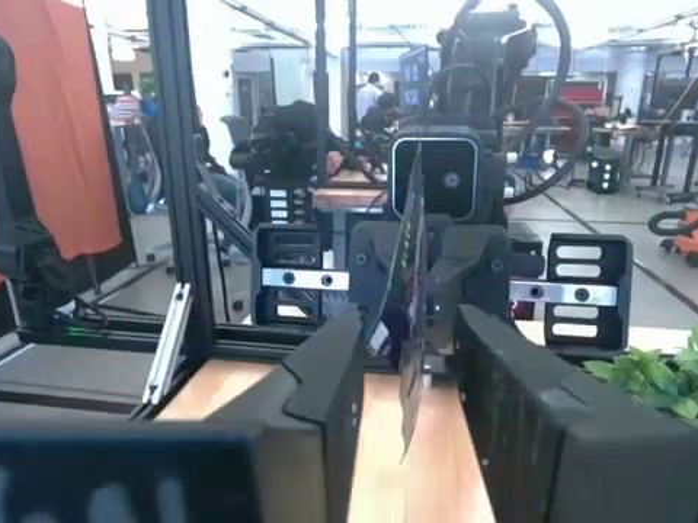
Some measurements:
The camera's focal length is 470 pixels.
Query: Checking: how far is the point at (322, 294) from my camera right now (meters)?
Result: 0.26 m, roughly.
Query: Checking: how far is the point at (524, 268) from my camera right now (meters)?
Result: 0.23 m, roughly.
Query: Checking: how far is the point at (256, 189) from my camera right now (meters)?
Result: 2.12 m, roughly.
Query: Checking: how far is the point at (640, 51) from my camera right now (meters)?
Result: 4.58 m, roughly.
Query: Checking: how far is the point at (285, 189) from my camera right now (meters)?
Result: 2.08 m, roughly.
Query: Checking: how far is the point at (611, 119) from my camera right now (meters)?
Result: 4.82 m, roughly.
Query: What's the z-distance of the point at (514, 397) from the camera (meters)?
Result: About 0.08 m.
